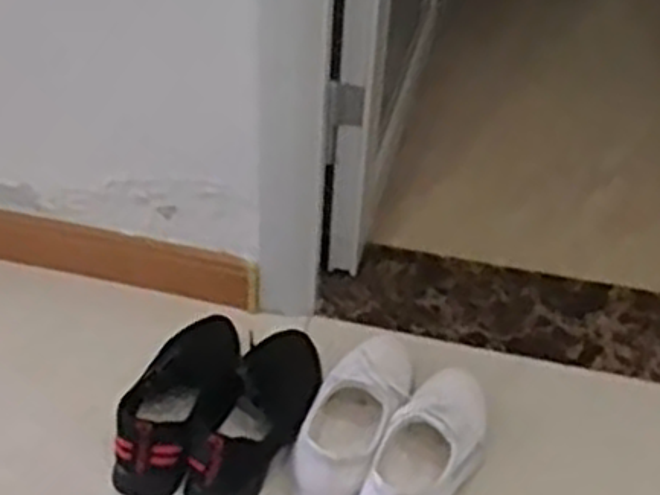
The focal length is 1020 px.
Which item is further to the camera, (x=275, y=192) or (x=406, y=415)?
(x=275, y=192)

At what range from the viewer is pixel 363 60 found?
1141mm

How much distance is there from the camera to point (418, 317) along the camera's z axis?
1308 millimetres

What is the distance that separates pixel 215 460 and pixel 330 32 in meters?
0.45

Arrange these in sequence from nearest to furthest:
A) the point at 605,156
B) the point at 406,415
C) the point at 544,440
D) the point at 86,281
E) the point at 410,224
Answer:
the point at 406,415
the point at 544,440
the point at 86,281
the point at 410,224
the point at 605,156

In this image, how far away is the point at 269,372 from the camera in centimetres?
115.8

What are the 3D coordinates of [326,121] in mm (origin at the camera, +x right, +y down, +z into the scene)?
(-4, -140, 1161)

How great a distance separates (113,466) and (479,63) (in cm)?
101.6

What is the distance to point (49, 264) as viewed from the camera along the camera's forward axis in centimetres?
132.5

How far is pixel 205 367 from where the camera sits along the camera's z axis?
1.11 meters

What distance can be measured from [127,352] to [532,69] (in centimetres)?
96.2

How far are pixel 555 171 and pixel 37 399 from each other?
2.840 ft

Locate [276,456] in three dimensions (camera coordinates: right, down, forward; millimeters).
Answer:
(-56, 221, 1070)

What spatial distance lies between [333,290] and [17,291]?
0.41 metres

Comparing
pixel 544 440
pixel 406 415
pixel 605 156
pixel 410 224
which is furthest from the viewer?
pixel 605 156

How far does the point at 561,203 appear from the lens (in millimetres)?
1561

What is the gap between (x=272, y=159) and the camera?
115.5 centimetres

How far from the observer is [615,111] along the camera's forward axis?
1768 millimetres

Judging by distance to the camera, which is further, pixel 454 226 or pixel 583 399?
pixel 454 226

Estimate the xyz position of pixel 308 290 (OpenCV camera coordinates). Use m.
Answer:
(-0.027, 0.054, 1.279)

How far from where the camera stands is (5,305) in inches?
50.41

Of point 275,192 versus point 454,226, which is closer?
point 275,192

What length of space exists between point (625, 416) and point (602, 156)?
581mm
